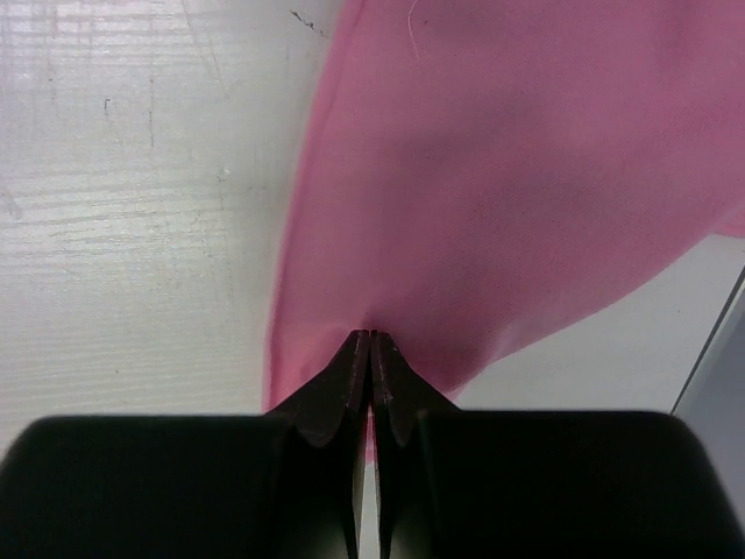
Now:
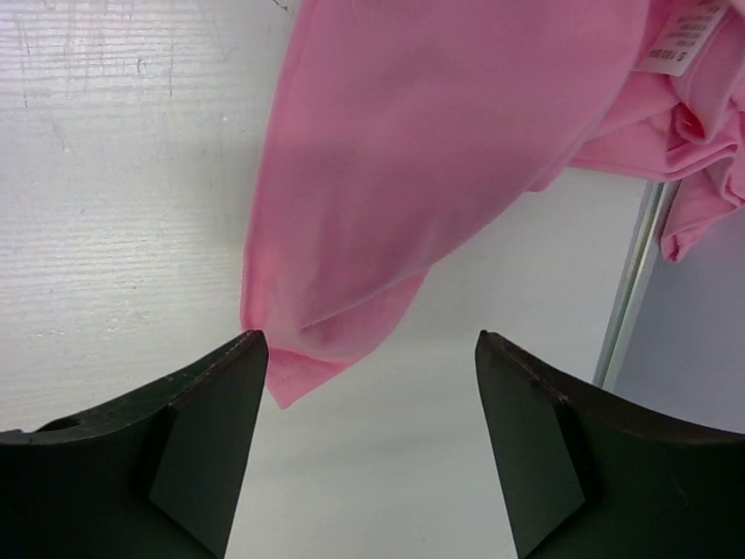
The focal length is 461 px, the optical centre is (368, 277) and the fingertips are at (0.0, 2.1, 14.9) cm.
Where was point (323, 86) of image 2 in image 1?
[360, 134]
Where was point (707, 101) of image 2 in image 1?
out of view
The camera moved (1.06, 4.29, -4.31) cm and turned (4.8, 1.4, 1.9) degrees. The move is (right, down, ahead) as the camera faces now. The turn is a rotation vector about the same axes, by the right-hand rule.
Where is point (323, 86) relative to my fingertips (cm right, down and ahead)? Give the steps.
Match in image 1: (360, 134)
Lens distortion: small
Corrected for the turn = (360, 134) rotated by (-4.8, -1.4, -1.9) degrees = (345, 176)
Shift in y = 176 - 86 = 90 px
Pixels from centre = 176 - 277 = -101 px
Depth = (focal length × move down - pixels from centre × move ahead) / shift = (461 × 4.29 - (-101) × (-4.31)) / 90 = (1977.69 - 435.31) / 90 = 1542.38 / 90 = 17.1 cm
Right of the camera = (x - centre x) × depth / focal length = (323 - 368) × 17.1 / 461 = -1.7 cm
Down from the camera = (y - centre y) × depth / focal length = (86 - 277) × 17.1 / 461 = -7.1 cm
Offset = (right, down, depth) - fingertips = (-1.7, -7.1, 17.1) - (0.0, 2.1, 14.9) = (-1.7, -9.2, 2.2) cm
Between the fingers? no
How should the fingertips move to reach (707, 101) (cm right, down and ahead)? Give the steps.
Match in image 1: out of view, so can't triangulate
Depth ≈ 18.9 cm
Right of the camera ≈ 14.1 cm
Down from the camera ≈ -7.3 cm
Offset = (right, down, depth) - fingertips = (14.1, -7.3, 18.9) - (0.0, 2.1, 14.9) = (14.1, -9.4, 4.0) cm
Between the fingers? no
